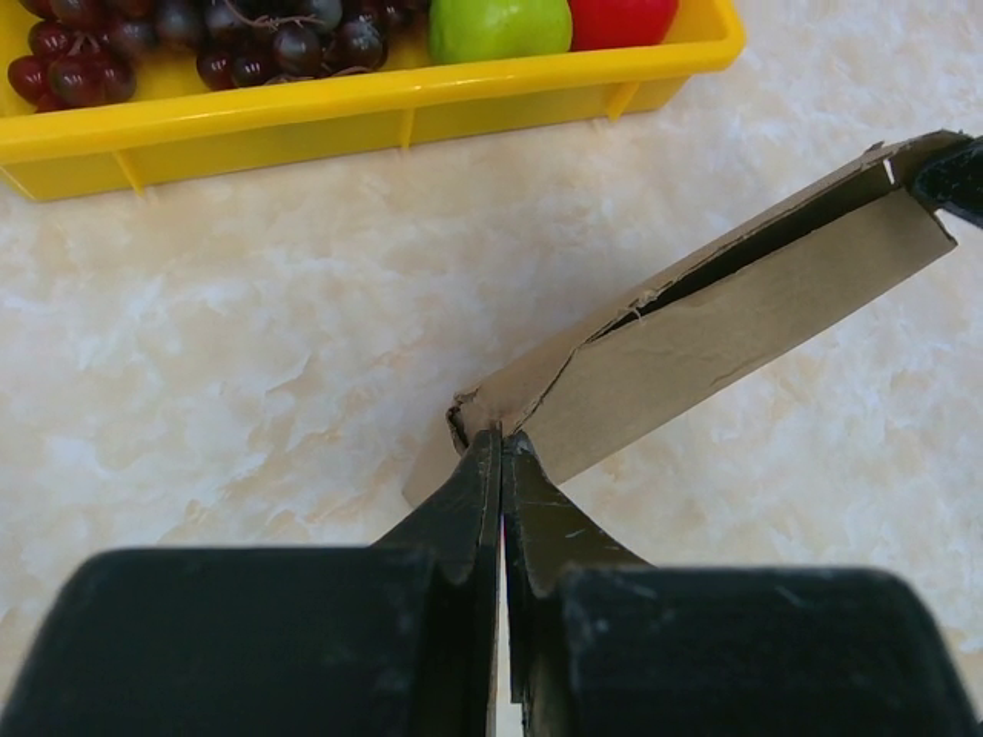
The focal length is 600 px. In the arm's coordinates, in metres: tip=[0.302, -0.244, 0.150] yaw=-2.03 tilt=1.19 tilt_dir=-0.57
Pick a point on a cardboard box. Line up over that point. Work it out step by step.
Cardboard box: at (787, 275)
Spot straight below the gripper: (428, 496)
Gap right in the picture ~ 0.092 m
Gap up in the picture ~ 0.058 m
Picture right, in the arm's axes = (cos(yaw), sin(yaw)) = (cos(-2.03), sin(-2.03)) = (-0.443, -0.896)
Picture up, in the arm's axes = (-sin(yaw), cos(yaw)) = (0.896, -0.443)
Move = gap right * picture right + gap up * picture up = 0.092 * (-0.443, -0.896) + 0.058 * (0.896, -0.443) = (0.011, -0.108) m
Goal = tip + move = (0.302, -0.244) + (0.011, -0.108) = (0.313, -0.352) m
Length of the move = sqrt(0.011**2 + (-0.108)**2) = 0.109 m
Lined up before the move (within 0.02 m)? 0.109 >= 0.02, so no
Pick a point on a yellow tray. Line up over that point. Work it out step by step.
Yellow tray: at (182, 131)
Spot straight below the gripper: (428, 496)
Gap right in the picture ~ -0.109 m
Gap up in the picture ~ 0.130 m
Picture right, in the arm's axes = (cos(yaw), sin(yaw)) = (cos(-2.03), sin(-2.03)) = (-0.443, -0.896)
Picture up, in the arm's axes = (-sin(yaw), cos(yaw)) = (0.896, -0.443)
Move = gap right * picture right + gap up * picture up = -0.109 * (-0.443, -0.896) + 0.130 * (0.896, -0.443) = (0.165, 0.040) m
Goal = tip + move = (0.302, -0.244) + (0.165, 0.040) = (0.467, -0.204) m
Length of the move = sqrt(0.165**2 + 0.040**2) = 0.170 m
Lined up before the move (within 0.02 m)? 0.170 >= 0.02, so no
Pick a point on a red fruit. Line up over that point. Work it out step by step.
Red fruit: at (28, 69)
Spot straight below the gripper: (428, 496)
Gap right in the picture ~ -0.183 m
Gap up in the picture ~ 0.174 m
Picture right, in the arm's axes = (cos(yaw), sin(yaw)) = (cos(-2.03), sin(-2.03)) = (-0.443, -0.896)
Picture up, in the arm's axes = (-sin(yaw), cos(yaw)) = (0.896, -0.443)
Move = gap right * picture right + gap up * picture up = -0.183 * (-0.443, -0.896) + 0.174 * (0.896, -0.443) = (0.237, 0.087) m
Goal = tip + move = (0.302, -0.244) + (0.237, 0.087) = (0.539, -0.157) m
Length of the move = sqrt(0.237**2 + 0.087**2) = 0.252 m
Lined up before the move (within 0.02 m)? 0.252 >= 0.02, so no
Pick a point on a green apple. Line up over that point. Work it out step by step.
Green apple: at (469, 29)
Spot straight below the gripper: (428, 496)
Gap right in the picture ~ 0.003 m
Gap up in the picture ~ 0.208 m
Picture right, in the arm's axes = (cos(yaw), sin(yaw)) = (cos(-2.03), sin(-2.03)) = (-0.443, -0.896)
Picture up, in the arm's axes = (-sin(yaw), cos(yaw)) = (0.896, -0.443)
Move = gap right * picture right + gap up * picture up = 0.003 * (-0.443, -0.896) + 0.208 * (0.896, -0.443) = (0.185, -0.095) m
Goal = tip + move = (0.302, -0.244) + (0.185, -0.095) = (0.487, -0.339) m
Length of the move = sqrt(0.185**2 + (-0.095)**2) = 0.208 m
Lined up before the move (within 0.02 m)? 0.208 >= 0.02, so no
